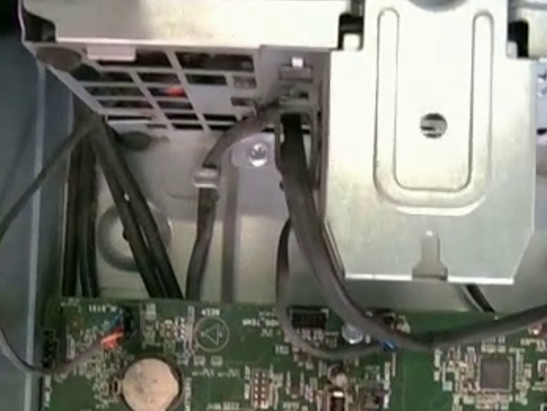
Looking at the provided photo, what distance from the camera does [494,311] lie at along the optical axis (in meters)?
0.23

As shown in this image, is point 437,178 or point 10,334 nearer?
point 437,178

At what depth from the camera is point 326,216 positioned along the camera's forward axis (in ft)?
0.47

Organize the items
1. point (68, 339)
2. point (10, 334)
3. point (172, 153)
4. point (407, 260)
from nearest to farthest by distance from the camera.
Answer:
point (407, 260)
point (10, 334)
point (68, 339)
point (172, 153)

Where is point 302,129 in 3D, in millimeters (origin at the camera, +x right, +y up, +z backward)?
(8, 20, -171)

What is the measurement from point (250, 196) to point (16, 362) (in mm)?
103

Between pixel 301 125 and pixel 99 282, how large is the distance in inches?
4.49

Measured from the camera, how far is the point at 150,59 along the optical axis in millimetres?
164

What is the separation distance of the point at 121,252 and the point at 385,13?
14.0 cm

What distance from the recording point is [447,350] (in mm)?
220

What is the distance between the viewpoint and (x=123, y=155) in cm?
24.6

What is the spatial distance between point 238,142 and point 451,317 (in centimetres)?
9.9

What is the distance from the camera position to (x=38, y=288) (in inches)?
8.66

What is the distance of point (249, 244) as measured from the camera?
24.0 cm

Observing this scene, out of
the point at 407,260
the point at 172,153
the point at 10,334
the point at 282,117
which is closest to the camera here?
the point at 407,260

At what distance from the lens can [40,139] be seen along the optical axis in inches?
8.73

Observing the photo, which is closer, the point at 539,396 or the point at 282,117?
the point at 282,117

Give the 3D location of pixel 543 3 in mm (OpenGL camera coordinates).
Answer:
(63, 47, -150)

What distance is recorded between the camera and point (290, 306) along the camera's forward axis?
0.22m

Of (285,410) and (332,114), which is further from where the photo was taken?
(285,410)

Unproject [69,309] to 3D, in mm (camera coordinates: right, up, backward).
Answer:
(-74, -37, -223)

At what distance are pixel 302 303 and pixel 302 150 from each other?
84mm

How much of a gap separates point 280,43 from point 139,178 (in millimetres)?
114
